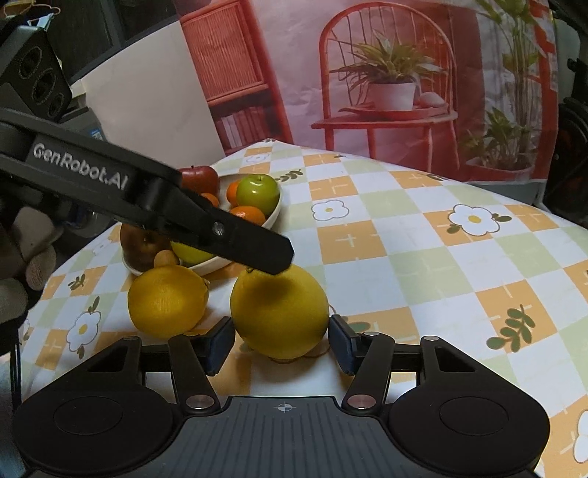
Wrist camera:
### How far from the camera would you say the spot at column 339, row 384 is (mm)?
Its depth is about 146 mm.

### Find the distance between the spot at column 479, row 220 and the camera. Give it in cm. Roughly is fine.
Approximately 22 cm.

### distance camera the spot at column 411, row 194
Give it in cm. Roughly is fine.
About 28 cm from the camera.

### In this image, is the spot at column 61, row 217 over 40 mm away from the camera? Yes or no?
yes

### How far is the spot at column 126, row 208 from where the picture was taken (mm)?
70 mm, roughly.

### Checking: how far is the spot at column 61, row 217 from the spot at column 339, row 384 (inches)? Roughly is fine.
Somewhere around 7 in.

